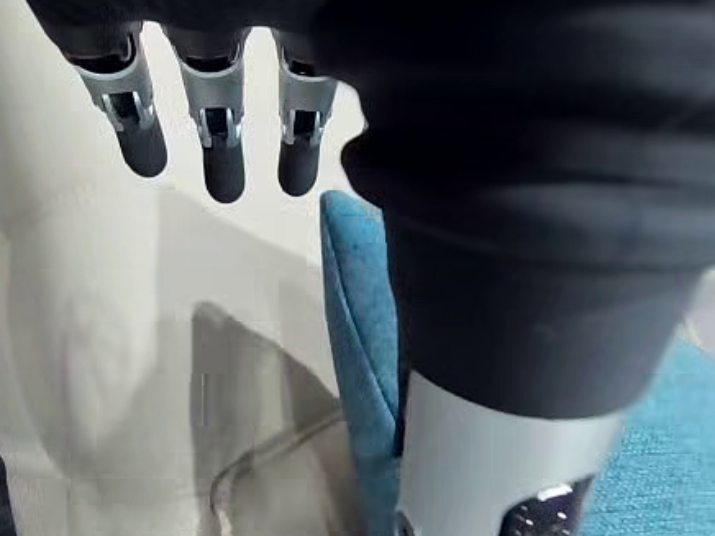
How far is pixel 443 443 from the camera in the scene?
0.07 m

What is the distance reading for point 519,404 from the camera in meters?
0.06

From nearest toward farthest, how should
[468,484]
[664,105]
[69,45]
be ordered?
[664,105], [468,484], [69,45]

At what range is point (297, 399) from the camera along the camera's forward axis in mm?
267

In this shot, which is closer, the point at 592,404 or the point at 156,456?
the point at 592,404

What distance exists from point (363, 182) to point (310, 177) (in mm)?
123

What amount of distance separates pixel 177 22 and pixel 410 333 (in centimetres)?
6.4

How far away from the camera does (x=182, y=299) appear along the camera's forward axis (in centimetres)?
26.6

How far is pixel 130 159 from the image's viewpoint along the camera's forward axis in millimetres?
164

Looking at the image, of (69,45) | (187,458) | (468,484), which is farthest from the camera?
(187,458)

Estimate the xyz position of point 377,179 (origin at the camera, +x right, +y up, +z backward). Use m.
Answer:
(0.002, 0.011, -0.061)

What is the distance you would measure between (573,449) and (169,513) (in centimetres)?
25.7

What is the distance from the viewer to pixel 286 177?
18.2cm

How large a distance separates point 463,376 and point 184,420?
0.758 feet

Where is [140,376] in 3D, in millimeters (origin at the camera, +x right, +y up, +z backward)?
(-117, -58, -259)

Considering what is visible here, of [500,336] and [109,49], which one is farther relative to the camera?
[109,49]

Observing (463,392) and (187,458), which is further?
(187,458)

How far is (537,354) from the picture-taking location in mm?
59

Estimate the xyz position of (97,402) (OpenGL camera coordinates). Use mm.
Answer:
(-141, -73, -261)

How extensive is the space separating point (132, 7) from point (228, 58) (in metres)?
0.06

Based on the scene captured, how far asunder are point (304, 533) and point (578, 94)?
245 millimetres

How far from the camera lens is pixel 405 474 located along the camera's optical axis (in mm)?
81

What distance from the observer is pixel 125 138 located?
15.3 centimetres
